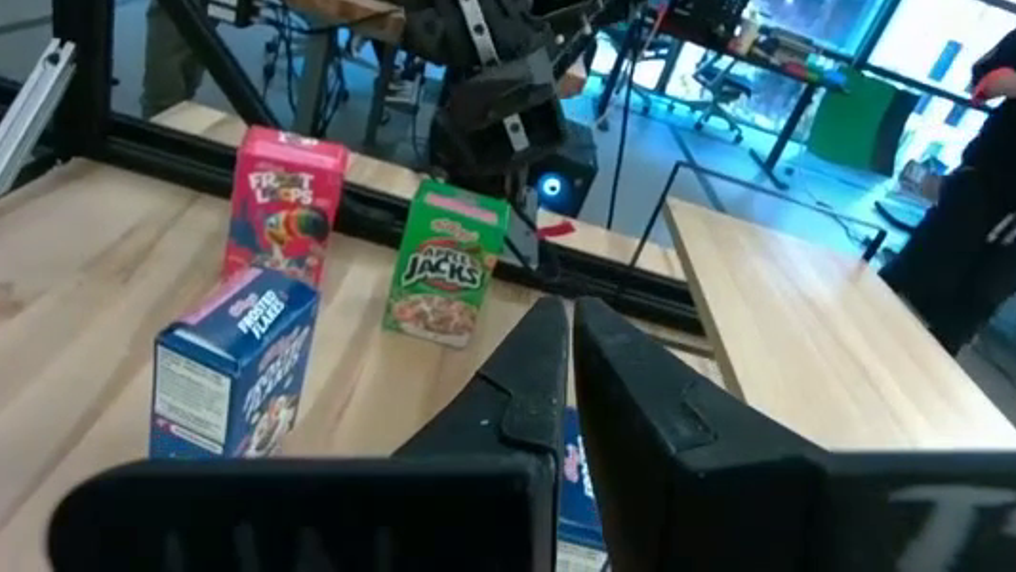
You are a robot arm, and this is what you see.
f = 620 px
Planning a pinch grasp on the green cereal box located at column 456, row 227: how wide is it? (in centimetres) 7.1 centimeters.
What is the direct line distance between the red cereal box located at column 290, row 168 and the blue cereal box located at column 231, row 353? (in centimetres) 20.9 centimeters.
What's the range from the camera to the green cereal box located at column 456, row 227? (in centimetres) 45.7 centimeters.
